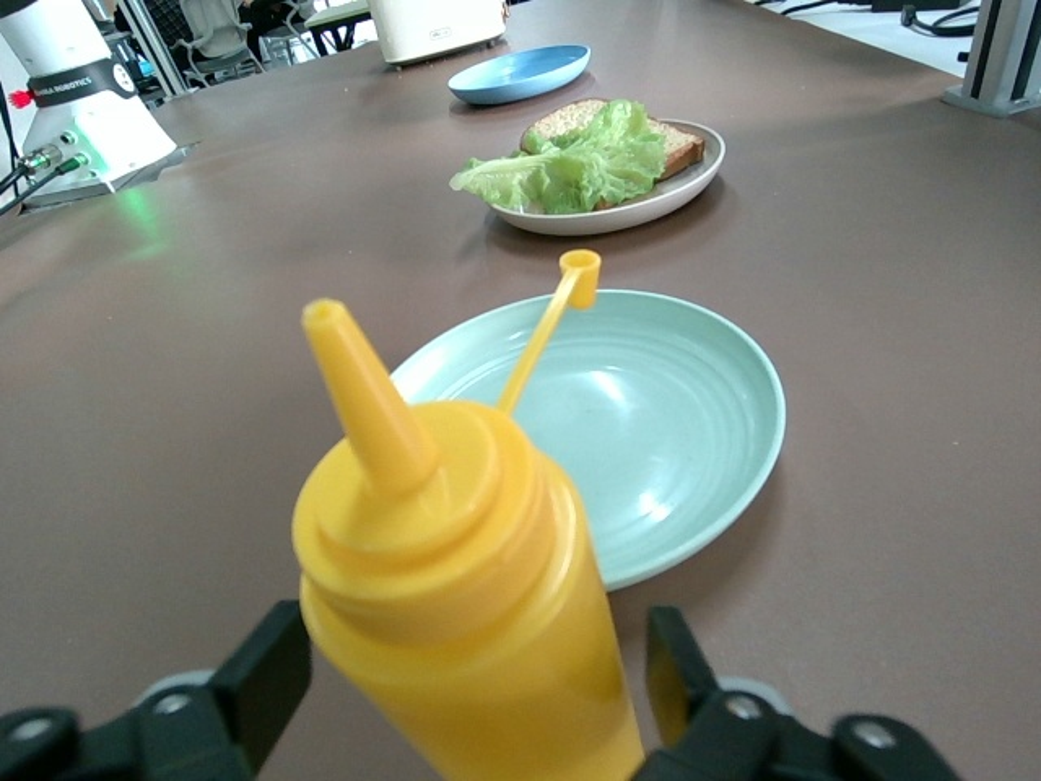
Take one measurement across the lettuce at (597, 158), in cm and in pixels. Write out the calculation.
Real size ~ 14.7 cm
Edge pixels: (485, 201), (659, 135)
Apparent size = sqrt((659 - 485)**2 + (201 - 135)**2) = 186 px
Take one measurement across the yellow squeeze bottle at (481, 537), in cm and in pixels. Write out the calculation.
Real size ~ 4.2 cm
Edge pixels: (302, 580), (582, 514)
Apparent size = sqrt((582 - 302)**2 + (580 - 514)**2) = 288 px
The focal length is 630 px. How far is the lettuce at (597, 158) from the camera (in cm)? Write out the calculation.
Depth = focal length * real size / apparent size = 630 * 14.7 / 186 = 49.8 cm
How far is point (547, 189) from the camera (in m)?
0.502
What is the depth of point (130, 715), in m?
0.105
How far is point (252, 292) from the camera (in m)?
0.526
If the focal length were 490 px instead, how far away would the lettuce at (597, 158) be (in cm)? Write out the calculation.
Depth = focal length * real size / apparent size = 490 * 14.7 / 186 = 38.7 cm
